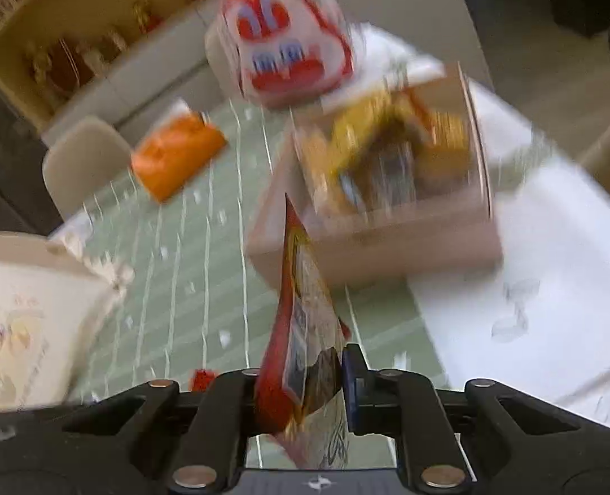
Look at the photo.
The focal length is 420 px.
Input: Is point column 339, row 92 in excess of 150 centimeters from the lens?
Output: no
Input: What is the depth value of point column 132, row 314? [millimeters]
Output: Point column 132, row 314 sits about 498 millimeters away.
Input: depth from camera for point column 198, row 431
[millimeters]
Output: I'd say 68 millimeters.
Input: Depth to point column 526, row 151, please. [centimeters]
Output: 33.9 centimeters, roughly.
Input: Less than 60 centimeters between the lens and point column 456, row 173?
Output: yes
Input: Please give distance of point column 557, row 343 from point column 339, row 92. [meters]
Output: That's roughly 0.490 meters.
